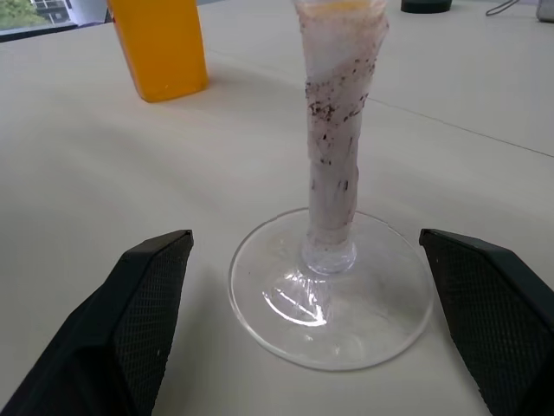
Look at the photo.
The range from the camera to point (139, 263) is 0.072 metres.
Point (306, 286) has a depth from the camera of 0.116 metres.
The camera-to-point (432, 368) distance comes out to 0.092 metres.
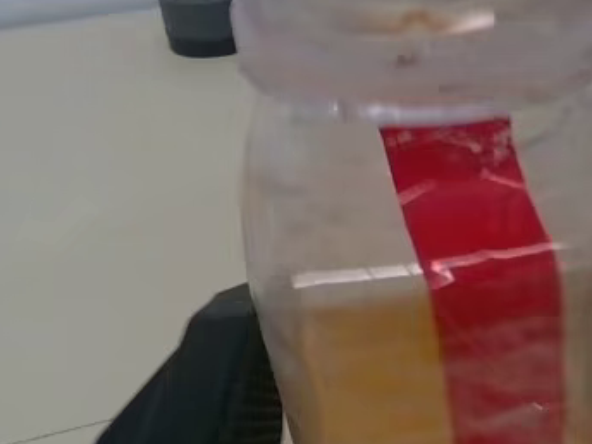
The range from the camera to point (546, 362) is 0.062 metres.
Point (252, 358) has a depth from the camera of 0.072 metres.
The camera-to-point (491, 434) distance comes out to 0.063 metres.
